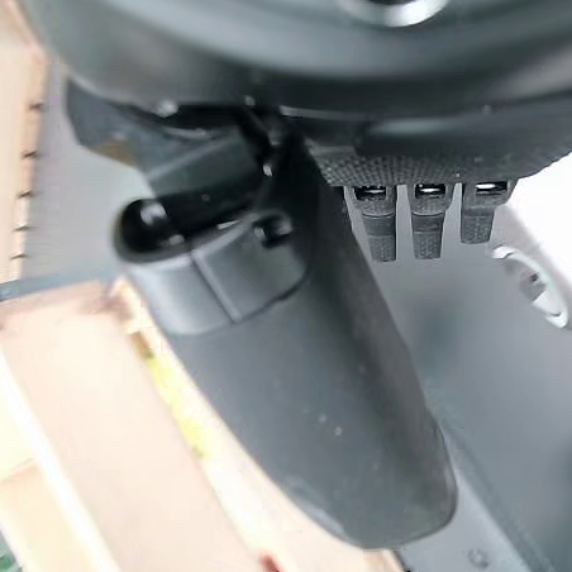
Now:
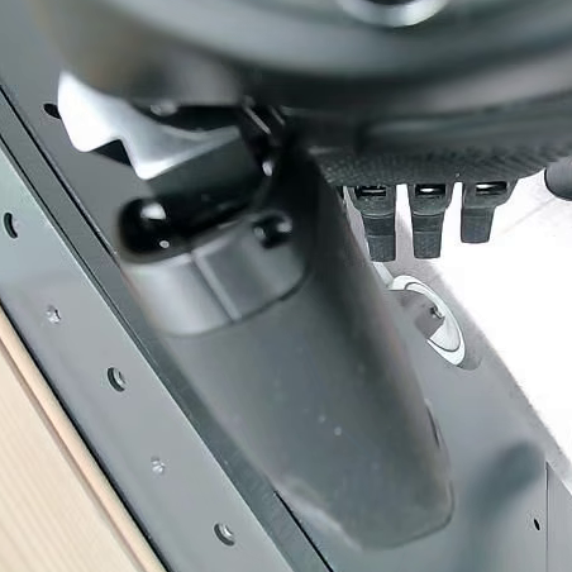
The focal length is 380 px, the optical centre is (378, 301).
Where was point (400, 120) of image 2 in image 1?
on the gripper
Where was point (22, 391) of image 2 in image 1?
hidden
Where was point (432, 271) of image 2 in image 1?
[530, 241]
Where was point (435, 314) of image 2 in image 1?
[537, 281]
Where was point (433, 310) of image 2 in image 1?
[534, 278]
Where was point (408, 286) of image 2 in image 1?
[508, 256]
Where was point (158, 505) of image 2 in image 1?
hidden
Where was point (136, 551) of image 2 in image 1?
hidden
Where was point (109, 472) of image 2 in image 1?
hidden
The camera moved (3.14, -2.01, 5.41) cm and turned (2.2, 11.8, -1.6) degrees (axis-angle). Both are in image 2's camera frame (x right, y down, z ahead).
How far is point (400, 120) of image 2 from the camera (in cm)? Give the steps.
Same point in image 1: it moves with the camera, so can't triangulate
Estimated depth ≈ 6.1 cm
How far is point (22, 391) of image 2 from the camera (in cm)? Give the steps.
Same point in image 1: hidden, so can't triangulate
Estimated depth ≈ 21.6 cm
